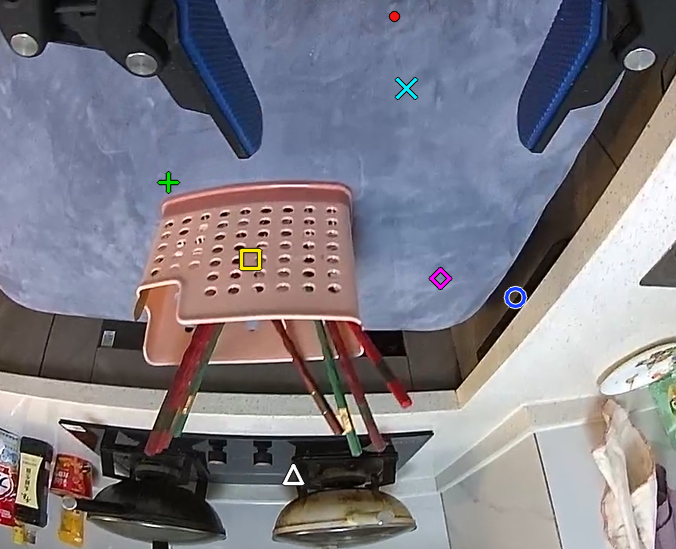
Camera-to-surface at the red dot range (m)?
0.275 m
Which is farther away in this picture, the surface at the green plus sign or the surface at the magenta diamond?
The surface at the magenta diamond
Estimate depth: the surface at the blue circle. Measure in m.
0.577 m
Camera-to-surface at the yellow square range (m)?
0.343 m
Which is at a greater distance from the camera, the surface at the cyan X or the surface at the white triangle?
The surface at the white triangle
